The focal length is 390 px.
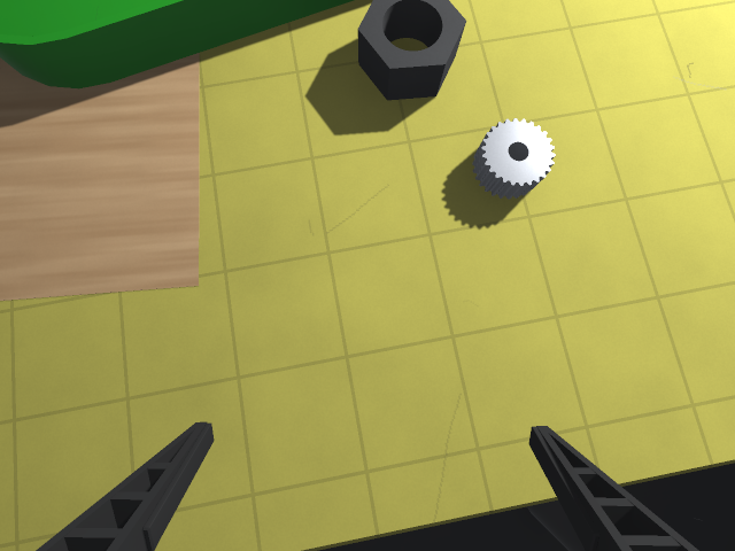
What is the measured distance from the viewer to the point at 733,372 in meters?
0.152

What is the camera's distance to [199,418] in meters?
0.148

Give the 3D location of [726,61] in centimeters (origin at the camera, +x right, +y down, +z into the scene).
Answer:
(16.5, -9.8, 17.8)

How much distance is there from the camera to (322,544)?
140mm

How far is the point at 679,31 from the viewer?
0.180 m

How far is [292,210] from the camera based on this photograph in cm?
16.3

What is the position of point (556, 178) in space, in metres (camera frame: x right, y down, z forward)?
(0.082, -0.042, 0.167)

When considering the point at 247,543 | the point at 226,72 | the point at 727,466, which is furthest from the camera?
the point at 727,466

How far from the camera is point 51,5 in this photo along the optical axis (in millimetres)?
177

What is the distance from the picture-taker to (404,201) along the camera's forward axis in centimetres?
16.4

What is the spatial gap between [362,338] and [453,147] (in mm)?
91

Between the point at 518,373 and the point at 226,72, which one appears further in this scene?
the point at 226,72

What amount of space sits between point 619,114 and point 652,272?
7.2cm

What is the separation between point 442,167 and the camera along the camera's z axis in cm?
16.7

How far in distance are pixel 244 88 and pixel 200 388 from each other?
130 millimetres

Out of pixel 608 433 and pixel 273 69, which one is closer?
pixel 608 433

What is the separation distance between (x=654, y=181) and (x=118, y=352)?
0.233m
